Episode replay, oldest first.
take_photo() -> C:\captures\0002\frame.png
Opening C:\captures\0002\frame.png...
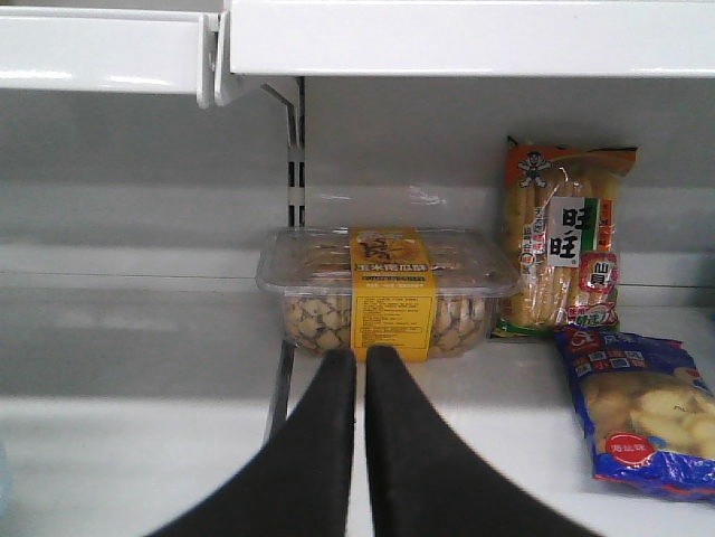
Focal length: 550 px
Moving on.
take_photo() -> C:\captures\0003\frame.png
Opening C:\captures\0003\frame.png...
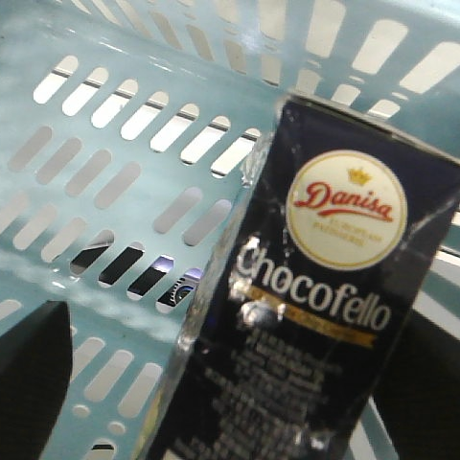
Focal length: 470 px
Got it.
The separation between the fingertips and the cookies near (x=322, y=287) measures 3.8 cm.
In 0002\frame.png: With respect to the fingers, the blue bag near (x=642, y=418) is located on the right.
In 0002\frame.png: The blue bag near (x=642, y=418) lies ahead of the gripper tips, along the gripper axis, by 22.7 cm.
